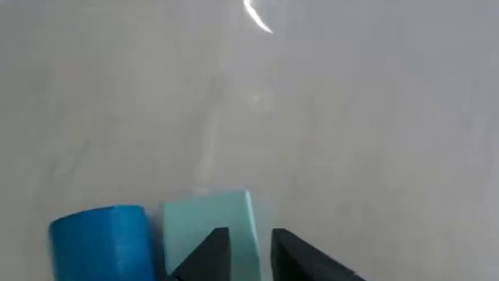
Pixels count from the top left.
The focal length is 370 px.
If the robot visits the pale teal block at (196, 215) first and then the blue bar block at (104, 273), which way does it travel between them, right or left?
left
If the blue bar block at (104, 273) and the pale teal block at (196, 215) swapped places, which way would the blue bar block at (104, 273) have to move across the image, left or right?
right
